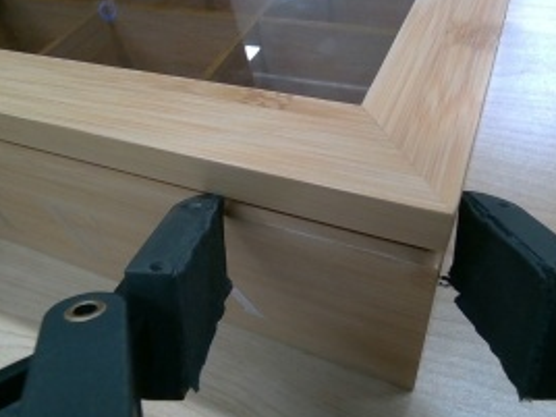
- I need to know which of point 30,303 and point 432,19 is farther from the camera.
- point 30,303
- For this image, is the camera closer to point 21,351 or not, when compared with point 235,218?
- no
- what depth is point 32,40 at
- approx. 20.8 centimeters
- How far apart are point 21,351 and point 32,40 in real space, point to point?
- approx. 13.5 centimeters
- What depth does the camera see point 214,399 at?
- approx. 15.2 centimeters
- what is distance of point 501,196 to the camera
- approx. 18.2 centimeters
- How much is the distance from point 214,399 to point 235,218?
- approx. 8.6 centimeters
